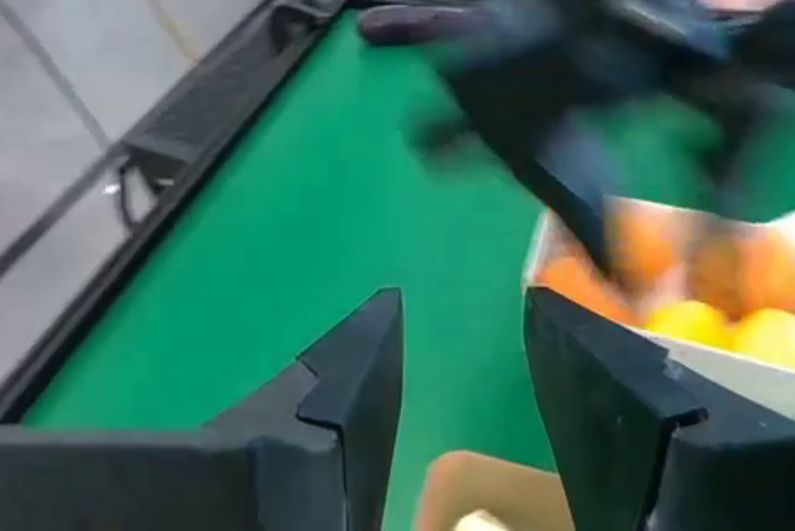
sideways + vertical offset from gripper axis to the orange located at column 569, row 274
right by 9.5 centimeters and down by 10.7 centimeters
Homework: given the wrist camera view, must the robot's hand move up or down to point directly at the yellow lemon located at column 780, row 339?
down
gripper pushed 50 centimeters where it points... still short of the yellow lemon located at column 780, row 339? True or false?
false
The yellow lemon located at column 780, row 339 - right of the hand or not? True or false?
true
